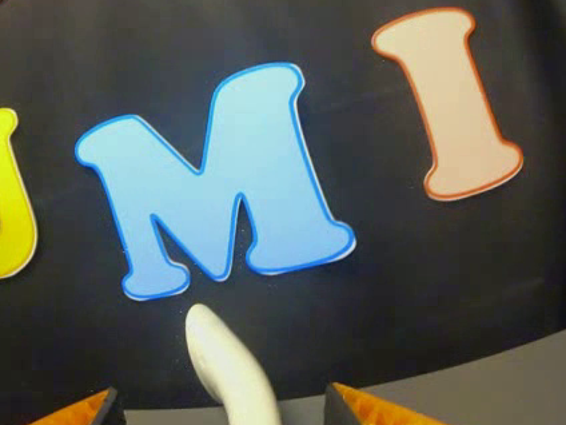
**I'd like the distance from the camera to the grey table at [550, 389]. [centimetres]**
The z-distance from the camera to the grey table at [550, 389] is 28.6 centimetres.

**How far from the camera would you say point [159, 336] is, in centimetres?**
Point [159, 336] sits 63.0 centimetres from the camera.

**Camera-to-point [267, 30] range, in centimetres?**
The z-distance from the camera to point [267, 30] is 54.3 centimetres.

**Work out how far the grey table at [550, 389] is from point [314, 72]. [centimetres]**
From the grey table at [550, 389] to point [314, 72] it is 50.2 centimetres.

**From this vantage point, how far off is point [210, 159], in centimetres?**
The depth of point [210, 159] is 57.8 centimetres.

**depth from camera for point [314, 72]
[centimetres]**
From the viewpoint of this photo, point [314, 72] is 55.9 centimetres away.

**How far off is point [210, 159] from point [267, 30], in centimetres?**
The straight-line distance between point [267, 30] and point [210, 159] is 21.9 centimetres.

